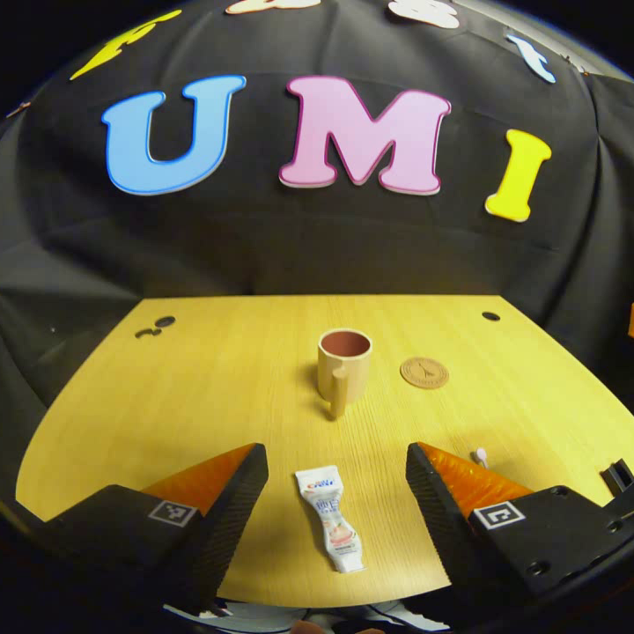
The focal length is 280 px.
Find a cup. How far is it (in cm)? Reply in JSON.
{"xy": [344, 360], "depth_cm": 36.3}
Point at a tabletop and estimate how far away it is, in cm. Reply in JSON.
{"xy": [200, 387], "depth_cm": 42.1}
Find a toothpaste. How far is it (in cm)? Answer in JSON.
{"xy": [329, 517], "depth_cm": 22.8}
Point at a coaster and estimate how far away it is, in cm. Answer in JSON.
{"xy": [423, 372], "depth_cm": 49.2}
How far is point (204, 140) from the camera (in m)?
0.411
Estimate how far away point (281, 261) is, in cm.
65.0
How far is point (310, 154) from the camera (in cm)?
47.9
